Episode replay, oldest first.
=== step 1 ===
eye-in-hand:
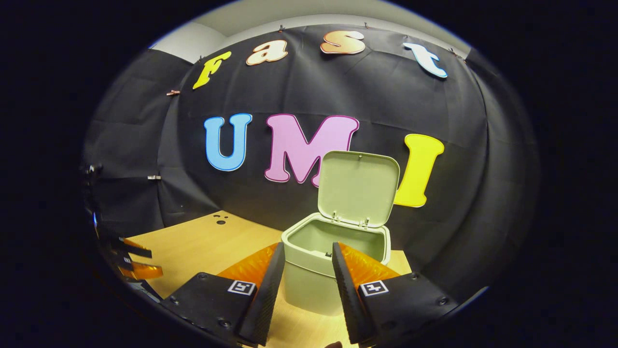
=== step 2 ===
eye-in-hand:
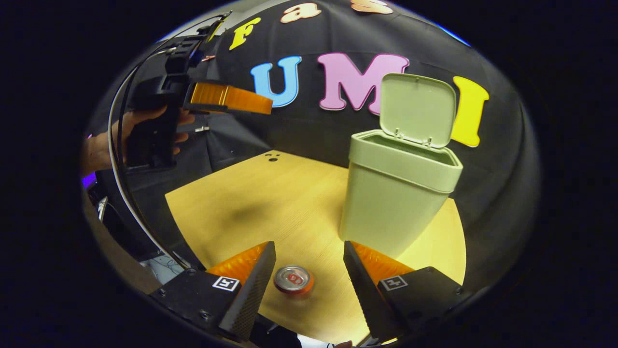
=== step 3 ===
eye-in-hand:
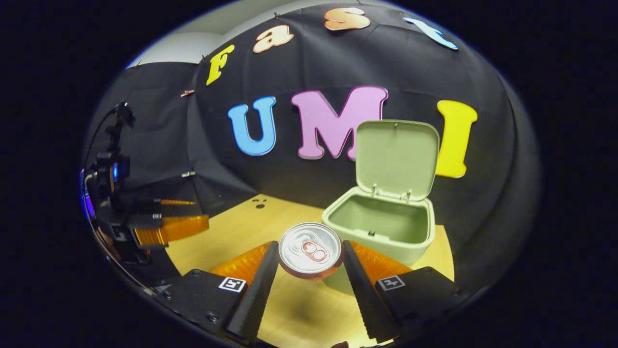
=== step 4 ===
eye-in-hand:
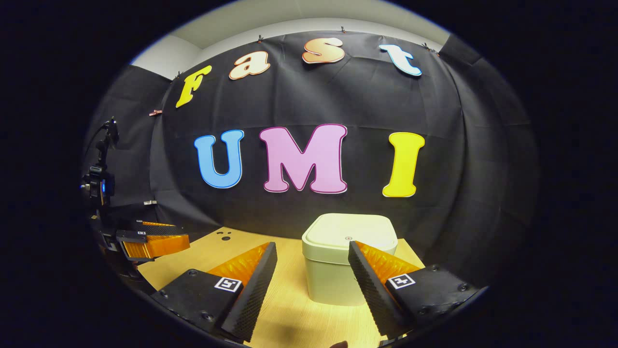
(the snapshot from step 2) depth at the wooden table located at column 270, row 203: 0.478 meters
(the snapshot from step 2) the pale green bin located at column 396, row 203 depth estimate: 0.231 meters
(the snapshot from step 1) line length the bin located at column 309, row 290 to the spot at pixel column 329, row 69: 0.770 meters
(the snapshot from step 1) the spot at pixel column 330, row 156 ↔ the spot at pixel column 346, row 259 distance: 0.295 meters
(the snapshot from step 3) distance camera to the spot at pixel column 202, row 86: 0.599 meters
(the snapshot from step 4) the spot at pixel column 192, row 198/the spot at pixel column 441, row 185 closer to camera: the spot at pixel column 441, row 185
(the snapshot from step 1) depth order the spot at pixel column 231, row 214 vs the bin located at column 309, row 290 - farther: the spot at pixel column 231, row 214
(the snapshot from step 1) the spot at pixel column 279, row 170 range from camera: 0.612 meters
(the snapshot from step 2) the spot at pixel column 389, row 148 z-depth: 0.205 meters
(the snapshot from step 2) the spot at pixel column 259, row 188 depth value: 0.552 meters
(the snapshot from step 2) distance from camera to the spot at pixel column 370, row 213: 0.276 meters
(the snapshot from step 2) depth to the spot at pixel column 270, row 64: 0.525 meters
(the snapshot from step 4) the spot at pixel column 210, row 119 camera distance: 0.582 meters
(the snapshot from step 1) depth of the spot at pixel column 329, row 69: 0.455 meters
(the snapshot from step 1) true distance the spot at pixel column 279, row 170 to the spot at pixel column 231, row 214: 0.518 meters
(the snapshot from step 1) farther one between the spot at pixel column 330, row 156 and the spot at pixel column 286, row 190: the spot at pixel column 286, row 190
